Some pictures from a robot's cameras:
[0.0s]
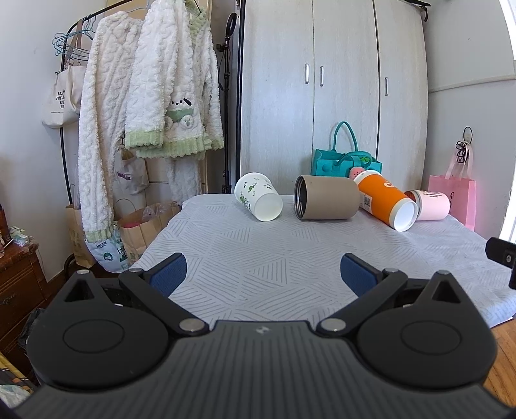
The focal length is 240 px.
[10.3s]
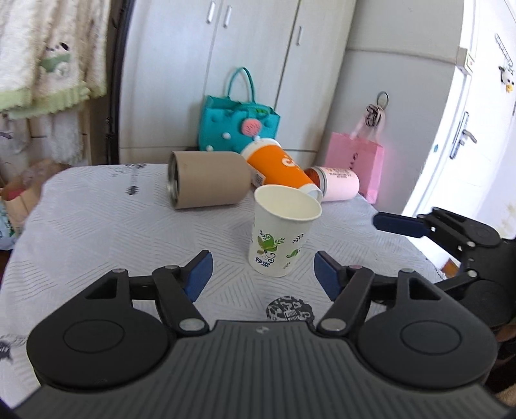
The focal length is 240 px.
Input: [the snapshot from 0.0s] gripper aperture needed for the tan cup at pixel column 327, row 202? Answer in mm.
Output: 73 millimetres
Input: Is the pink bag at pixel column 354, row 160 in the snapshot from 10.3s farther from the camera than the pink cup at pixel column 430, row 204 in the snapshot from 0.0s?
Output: Yes
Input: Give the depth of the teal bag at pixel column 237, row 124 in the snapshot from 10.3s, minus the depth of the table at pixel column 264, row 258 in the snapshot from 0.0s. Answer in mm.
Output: 549 millimetres
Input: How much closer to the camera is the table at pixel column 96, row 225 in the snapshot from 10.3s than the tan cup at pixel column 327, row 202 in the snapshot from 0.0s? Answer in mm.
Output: 136 millimetres
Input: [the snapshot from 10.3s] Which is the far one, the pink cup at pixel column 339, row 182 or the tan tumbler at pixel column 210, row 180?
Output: The pink cup
